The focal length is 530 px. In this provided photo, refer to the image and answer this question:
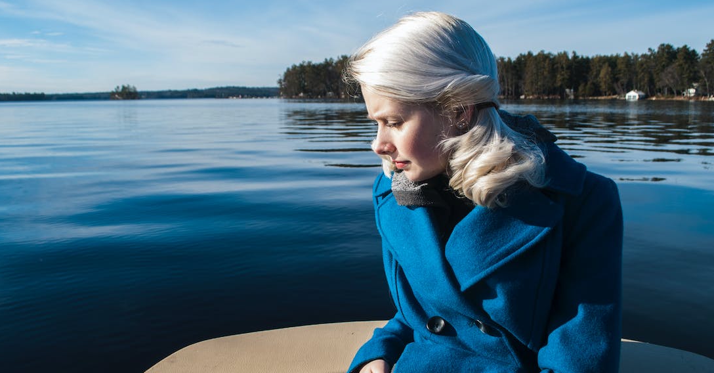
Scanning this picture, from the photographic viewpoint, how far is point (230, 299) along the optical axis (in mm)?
4721

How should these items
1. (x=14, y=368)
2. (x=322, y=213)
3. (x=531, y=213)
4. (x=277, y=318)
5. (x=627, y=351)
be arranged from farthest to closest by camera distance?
(x=322, y=213) > (x=277, y=318) > (x=14, y=368) > (x=627, y=351) > (x=531, y=213)

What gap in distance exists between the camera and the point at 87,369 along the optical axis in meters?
3.59

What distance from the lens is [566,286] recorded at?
1.60 meters

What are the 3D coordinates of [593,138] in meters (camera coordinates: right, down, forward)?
(8.91, -1.82, 19.78)

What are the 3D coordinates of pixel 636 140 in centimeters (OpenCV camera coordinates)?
(1005, -166, 1884)

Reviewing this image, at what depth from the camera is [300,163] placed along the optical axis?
43.5 ft

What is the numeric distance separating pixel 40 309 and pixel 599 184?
4.57 m

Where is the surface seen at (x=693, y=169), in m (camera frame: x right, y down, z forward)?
(7.45, -0.39, 11.59)

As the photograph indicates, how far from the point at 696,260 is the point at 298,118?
110 feet

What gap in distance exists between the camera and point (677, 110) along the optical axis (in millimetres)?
47630

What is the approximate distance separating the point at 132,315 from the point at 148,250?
1.70 metres

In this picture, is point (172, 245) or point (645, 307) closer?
point (645, 307)

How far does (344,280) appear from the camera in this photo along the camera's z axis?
5176mm

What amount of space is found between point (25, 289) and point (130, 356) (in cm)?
183

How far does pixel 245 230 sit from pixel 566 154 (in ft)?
18.2

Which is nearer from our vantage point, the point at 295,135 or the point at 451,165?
the point at 451,165

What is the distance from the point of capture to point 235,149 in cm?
1681

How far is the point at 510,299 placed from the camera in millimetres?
1606

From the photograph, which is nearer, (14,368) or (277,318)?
(14,368)

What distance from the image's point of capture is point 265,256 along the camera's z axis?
228 inches

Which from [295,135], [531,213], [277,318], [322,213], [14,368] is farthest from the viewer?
[295,135]

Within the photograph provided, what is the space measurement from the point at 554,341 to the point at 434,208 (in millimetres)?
557
